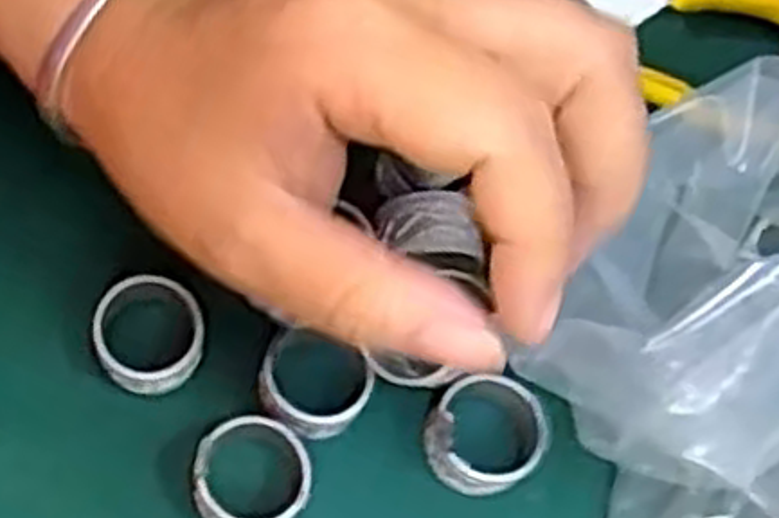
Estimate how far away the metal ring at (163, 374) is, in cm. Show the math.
Endpoints: (149, 273), (149, 396)
True span ≈ 3.1 cm
Span in the image = 396 - 273 = 123 px
Focal length ≈ 1230 px
Depth = focal length · true span / span in the image = 1230 · 3.1 / 123 = 31.0 cm
